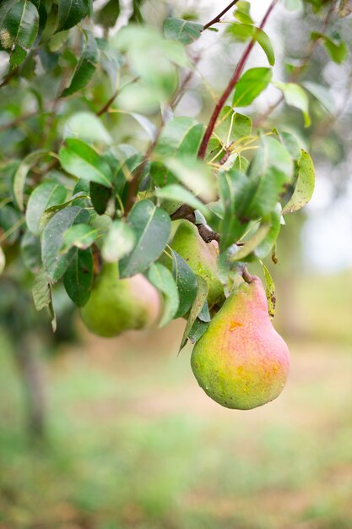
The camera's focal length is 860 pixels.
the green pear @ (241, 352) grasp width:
7.9 centimetres
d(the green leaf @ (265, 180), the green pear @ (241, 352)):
17.8 centimetres
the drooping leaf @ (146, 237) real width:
3.2 centimetres
